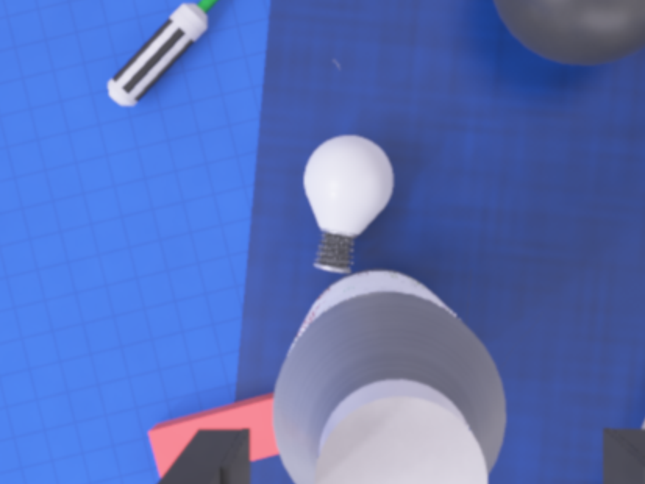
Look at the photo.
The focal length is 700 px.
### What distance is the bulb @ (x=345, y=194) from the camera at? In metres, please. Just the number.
0.23

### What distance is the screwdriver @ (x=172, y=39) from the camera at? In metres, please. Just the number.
0.25

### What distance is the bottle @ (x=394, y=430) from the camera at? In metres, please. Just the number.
0.12

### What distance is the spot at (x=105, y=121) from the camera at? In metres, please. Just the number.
0.27

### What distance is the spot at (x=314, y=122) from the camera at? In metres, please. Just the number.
0.26

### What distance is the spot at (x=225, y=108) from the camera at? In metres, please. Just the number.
0.27

